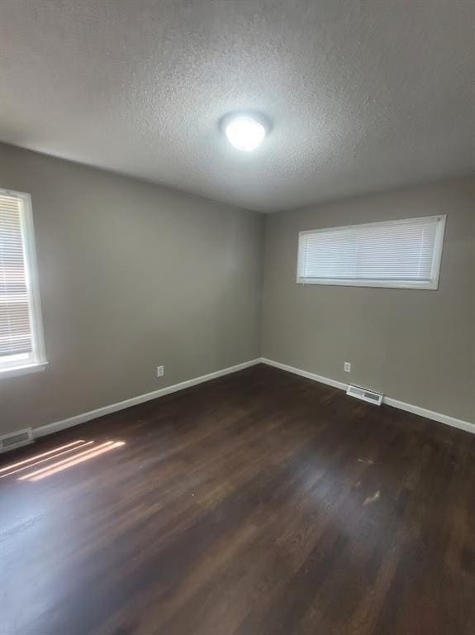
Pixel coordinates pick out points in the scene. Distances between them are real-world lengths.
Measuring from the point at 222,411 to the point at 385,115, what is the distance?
280cm

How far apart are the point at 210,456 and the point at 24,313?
6.45 feet

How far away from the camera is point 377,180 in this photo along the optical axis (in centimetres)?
264

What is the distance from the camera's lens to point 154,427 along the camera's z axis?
2576mm

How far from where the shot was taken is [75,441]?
2332 millimetres

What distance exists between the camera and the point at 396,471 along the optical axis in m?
2.07

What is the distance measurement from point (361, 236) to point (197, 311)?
223 cm

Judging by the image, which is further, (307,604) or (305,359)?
(305,359)

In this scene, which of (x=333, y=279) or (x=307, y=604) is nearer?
(x=307, y=604)

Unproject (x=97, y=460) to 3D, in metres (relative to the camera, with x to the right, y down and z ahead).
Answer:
(-1.11, 1.14, 2.11)

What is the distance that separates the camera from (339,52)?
114 centimetres

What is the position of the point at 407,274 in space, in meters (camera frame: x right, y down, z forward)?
(1.86, -0.47, 2.90)

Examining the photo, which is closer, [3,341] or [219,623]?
[219,623]

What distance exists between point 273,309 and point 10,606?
12.3ft

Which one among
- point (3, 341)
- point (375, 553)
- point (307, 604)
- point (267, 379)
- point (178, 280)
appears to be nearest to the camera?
point (307, 604)

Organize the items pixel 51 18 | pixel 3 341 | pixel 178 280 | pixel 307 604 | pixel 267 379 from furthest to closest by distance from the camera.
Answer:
pixel 267 379
pixel 178 280
pixel 3 341
pixel 307 604
pixel 51 18

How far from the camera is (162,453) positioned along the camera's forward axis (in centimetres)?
222

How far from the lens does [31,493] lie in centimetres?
178

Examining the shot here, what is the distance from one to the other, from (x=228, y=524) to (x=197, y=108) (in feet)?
8.07

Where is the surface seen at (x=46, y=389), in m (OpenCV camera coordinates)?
(-1.71, 0.64, 2.39)

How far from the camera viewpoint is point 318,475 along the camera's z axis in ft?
6.61

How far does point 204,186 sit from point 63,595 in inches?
128

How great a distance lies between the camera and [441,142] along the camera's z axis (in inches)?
73.4
